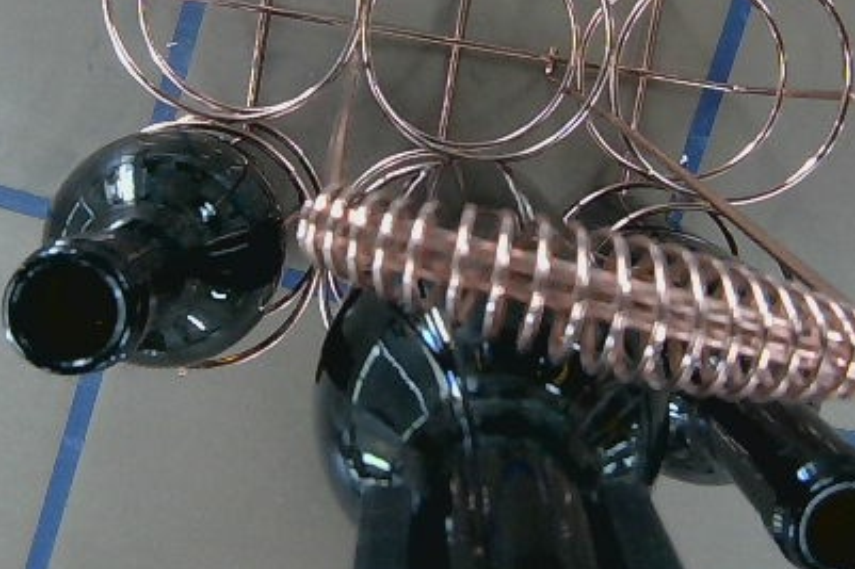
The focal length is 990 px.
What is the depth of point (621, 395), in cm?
18.1
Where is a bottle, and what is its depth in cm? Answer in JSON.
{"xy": [154, 269], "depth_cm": 21.5}
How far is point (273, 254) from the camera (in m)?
0.291
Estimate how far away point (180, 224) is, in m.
0.259
